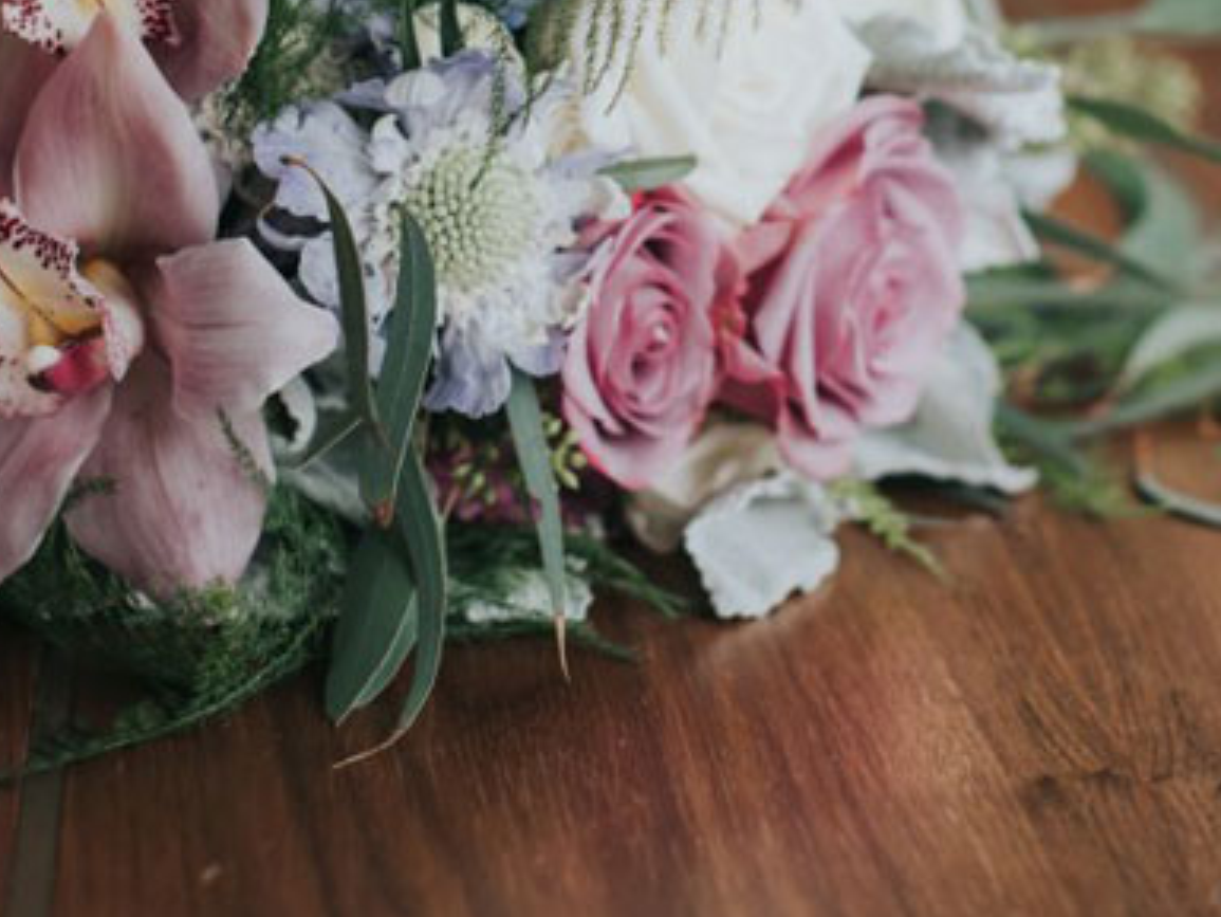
Planning a pinch grasp: is the pink rose at <848, 287> narrower than the 20 mm finger gap?
a. Yes b. No
b
